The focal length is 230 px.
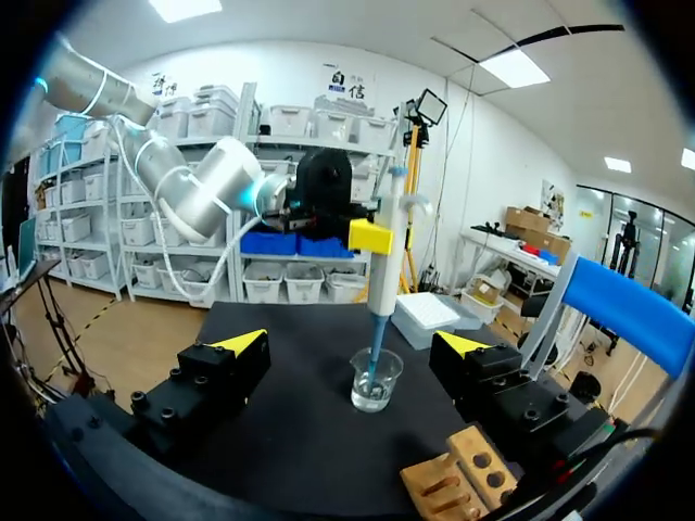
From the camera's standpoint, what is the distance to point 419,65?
72.93 inches

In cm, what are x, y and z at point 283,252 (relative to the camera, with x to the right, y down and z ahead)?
(-48.5, -1.2, 157.9)

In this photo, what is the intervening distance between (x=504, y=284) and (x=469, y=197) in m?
1.220

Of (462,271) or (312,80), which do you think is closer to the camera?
(312,80)

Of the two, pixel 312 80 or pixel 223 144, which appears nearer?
pixel 223 144

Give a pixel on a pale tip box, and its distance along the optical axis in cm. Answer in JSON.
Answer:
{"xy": [427, 314], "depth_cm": 44.7}

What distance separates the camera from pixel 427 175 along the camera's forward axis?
2.301 metres

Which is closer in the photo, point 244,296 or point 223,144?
point 223,144

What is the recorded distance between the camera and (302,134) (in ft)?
4.669

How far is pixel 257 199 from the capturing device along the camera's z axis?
1.153 feet

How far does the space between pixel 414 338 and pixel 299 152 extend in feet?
6.001

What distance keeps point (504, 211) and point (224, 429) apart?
11.855ft

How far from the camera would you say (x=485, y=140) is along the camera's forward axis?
94.00 inches

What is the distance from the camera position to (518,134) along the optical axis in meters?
2.488

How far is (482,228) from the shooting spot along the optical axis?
2110 millimetres

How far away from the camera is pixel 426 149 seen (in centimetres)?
221.3

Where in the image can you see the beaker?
(375, 380)

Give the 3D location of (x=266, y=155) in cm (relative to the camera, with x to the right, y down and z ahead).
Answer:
(-73.5, -84.3, 174.2)

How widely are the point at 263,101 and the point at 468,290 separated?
2745mm
